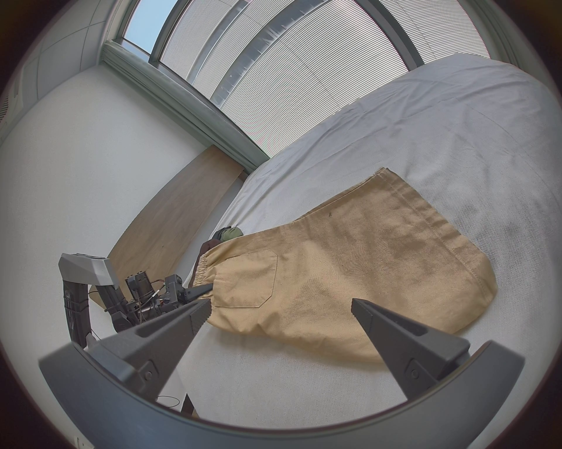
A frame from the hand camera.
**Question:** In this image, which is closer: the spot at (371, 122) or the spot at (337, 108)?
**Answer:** The spot at (371, 122).

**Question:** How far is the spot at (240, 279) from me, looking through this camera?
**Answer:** 289 mm.

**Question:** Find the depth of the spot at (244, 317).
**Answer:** 224 mm.

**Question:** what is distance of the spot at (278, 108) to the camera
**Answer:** 986 mm.

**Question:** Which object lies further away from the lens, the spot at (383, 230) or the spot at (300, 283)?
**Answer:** The spot at (300, 283).

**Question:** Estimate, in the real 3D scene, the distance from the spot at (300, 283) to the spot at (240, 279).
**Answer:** 136 mm.

